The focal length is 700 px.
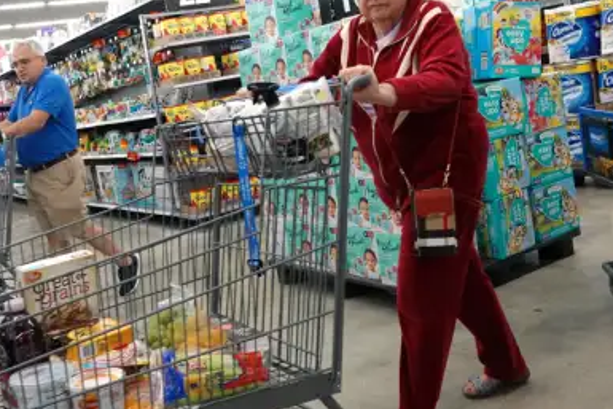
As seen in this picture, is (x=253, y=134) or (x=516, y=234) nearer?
(x=253, y=134)

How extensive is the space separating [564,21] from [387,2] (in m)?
4.90

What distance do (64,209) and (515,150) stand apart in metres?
2.85

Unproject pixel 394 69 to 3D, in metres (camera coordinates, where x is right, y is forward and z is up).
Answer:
(0.26, 2.08, 0.40)

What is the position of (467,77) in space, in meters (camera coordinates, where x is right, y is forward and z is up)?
(0.46, 2.03, 0.37)

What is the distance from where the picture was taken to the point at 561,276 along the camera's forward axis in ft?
13.1

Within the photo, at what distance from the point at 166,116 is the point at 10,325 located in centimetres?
550

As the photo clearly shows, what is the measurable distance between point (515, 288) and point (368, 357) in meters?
1.05

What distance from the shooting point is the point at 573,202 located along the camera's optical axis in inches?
170

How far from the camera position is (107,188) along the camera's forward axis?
8892 millimetres

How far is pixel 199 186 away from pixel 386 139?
23.0 inches

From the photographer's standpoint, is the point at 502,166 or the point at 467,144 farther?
the point at 502,166

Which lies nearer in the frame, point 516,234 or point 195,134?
point 195,134

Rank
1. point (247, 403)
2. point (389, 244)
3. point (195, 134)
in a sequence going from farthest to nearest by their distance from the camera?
point (389, 244)
point (195, 134)
point (247, 403)

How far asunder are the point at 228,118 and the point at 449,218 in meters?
0.75

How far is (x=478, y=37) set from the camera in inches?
147

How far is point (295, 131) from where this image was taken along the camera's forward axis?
67.7 inches

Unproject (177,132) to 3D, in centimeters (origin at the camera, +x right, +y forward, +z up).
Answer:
(-35, 190, 20)

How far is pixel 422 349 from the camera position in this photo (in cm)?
221

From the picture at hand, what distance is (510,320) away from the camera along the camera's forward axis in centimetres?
347

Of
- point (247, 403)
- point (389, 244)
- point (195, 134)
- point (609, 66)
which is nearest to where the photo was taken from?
point (247, 403)

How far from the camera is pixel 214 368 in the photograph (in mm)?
1695

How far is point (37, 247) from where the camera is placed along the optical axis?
549 cm
